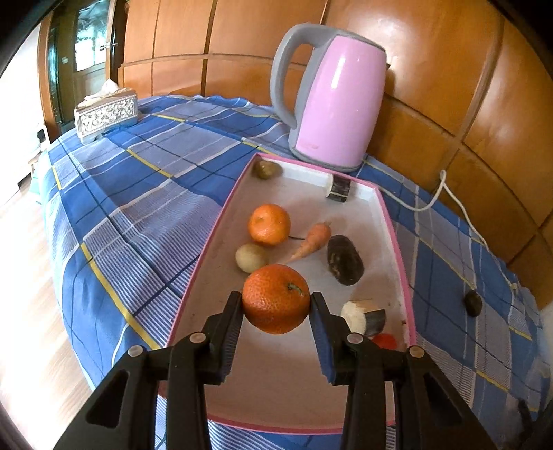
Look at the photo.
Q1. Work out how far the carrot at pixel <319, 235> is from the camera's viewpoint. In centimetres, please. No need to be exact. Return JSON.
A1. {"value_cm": 21}

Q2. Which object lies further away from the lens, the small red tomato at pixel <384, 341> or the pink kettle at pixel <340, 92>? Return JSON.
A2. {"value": "pink kettle"}

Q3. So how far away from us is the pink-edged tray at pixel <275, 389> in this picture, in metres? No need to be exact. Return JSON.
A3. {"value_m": 0.13}

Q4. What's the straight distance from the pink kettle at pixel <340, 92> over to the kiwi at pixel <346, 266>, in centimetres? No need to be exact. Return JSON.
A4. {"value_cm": 25}

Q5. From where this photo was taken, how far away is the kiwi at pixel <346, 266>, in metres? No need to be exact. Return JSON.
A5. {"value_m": 0.18}

